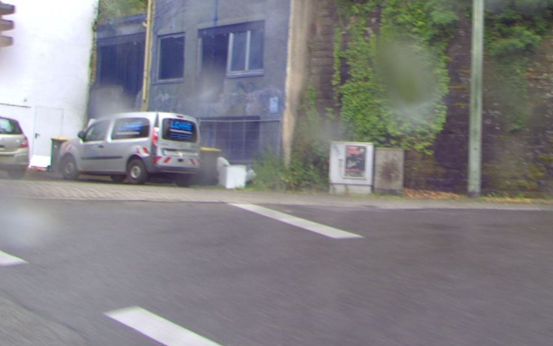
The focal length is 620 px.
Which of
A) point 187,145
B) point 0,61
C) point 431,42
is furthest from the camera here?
point 0,61

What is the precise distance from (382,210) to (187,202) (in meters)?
3.96

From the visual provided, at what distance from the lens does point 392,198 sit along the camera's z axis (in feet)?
51.5

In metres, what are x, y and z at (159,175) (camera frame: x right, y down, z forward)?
(-2.91, 0.05, 16.26)

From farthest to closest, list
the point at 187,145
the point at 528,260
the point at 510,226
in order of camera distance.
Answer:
the point at 187,145, the point at 510,226, the point at 528,260

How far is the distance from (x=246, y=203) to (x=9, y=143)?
672 centimetres

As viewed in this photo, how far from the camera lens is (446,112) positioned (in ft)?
56.2

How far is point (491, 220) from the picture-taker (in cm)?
1134

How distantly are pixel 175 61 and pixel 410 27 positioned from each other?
13.8 meters

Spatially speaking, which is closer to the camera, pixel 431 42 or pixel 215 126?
pixel 431 42

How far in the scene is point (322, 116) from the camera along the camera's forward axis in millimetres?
18033

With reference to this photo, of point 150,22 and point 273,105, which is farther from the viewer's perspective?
point 150,22

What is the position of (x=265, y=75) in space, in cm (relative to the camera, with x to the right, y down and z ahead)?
(-31, -279, 1850)

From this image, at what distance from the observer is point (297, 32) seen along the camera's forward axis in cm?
1805

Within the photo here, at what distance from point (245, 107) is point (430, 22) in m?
6.08

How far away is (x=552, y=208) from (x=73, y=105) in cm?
1731

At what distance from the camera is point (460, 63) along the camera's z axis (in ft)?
56.9

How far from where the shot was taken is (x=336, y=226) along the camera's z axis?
948cm

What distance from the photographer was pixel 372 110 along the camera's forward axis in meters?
17.7

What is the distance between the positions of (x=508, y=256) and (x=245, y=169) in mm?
10400

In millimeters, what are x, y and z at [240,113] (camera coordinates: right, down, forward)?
(-1048, -1764, 19133)

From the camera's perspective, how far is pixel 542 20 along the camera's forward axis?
55.0 ft

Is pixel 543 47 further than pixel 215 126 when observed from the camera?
No
